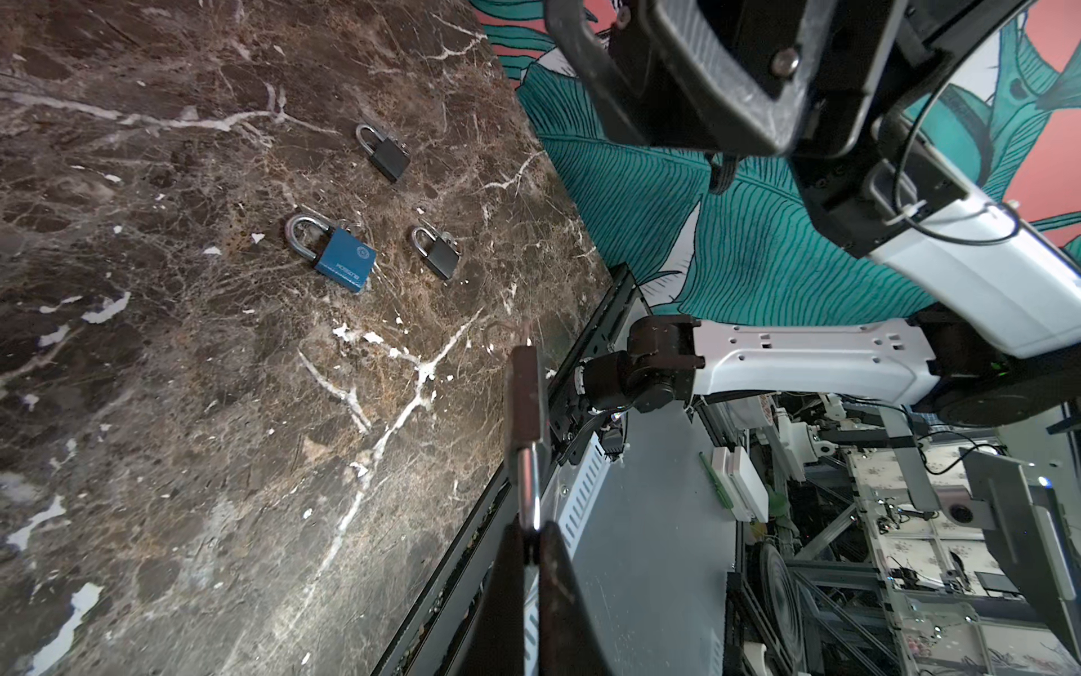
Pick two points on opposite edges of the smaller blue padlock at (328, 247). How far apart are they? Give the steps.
Real span ≈ 3.6 cm
Endpoints: (316, 269), (340, 228)
Apparent span = sqrt((340 - 316)^2 + (269 - 228)^2) = 48 px
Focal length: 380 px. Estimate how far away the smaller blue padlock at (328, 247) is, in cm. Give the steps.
Depth = focal length * real span / apparent span = 380 * 3.6 / 48 = 28.5 cm
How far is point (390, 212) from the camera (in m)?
0.350
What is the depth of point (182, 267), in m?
0.225
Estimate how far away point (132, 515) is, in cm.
18.4
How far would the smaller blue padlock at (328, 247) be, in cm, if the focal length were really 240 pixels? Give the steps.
Depth = focal length * real span / apparent span = 240 * 3.6 / 48 = 18.0 cm
